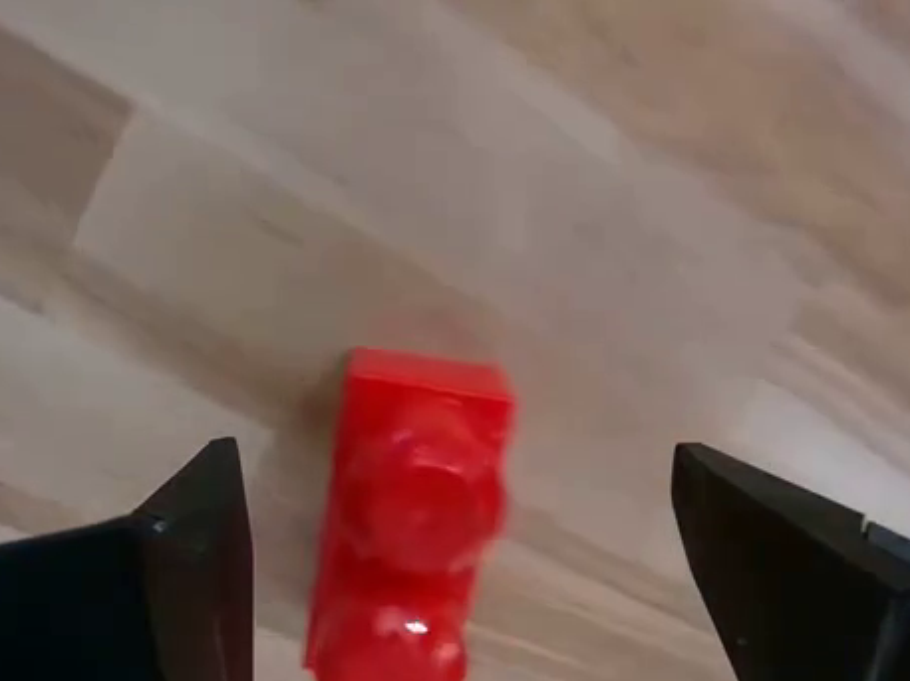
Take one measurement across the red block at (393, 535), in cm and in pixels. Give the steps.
Real size ≈ 3.0 cm
Edge pixels: (323, 526), (488, 549)
Size in the image = √((488 − 323)² + (549 − 526)²) = 167 px
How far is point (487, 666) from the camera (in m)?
0.155
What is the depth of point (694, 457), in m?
0.102
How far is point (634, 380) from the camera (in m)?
0.142
